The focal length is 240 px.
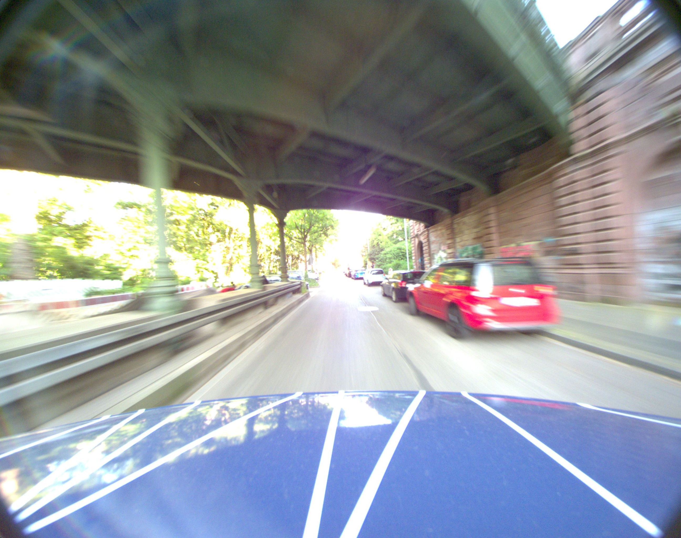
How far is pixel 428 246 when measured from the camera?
1969cm

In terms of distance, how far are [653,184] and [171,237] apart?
2679 cm

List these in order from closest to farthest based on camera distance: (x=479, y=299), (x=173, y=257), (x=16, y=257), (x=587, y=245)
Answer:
(x=479, y=299) → (x=587, y=245) → (x=16, y=257) → (x=173, y=257)

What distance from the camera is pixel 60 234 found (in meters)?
25.1

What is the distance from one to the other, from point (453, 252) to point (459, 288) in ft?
37.7

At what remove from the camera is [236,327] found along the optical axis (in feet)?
18.1

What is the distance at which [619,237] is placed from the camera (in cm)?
619

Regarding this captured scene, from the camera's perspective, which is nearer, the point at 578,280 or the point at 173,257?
the point at 578,280

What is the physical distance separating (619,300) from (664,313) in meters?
0.75

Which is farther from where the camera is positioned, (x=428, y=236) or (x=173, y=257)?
(x=173, y=257)

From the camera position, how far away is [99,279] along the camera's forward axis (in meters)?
14.3

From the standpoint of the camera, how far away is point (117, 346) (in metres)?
2.61

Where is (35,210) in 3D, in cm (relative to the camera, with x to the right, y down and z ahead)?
(-1549, -312, 1208)

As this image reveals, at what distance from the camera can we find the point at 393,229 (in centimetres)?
4919

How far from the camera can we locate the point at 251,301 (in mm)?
6373

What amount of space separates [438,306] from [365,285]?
55.6 ft

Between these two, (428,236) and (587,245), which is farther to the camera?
(428,236)

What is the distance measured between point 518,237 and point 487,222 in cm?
192

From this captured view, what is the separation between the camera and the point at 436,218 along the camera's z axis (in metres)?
19.8

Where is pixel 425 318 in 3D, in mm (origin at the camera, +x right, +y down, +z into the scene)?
(2277, 1283, 6518)

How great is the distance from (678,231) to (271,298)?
34.8 ft

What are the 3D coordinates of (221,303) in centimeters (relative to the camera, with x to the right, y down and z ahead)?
(-273, 70, 541)

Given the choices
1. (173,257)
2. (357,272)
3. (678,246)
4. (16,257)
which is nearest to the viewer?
(678,246)
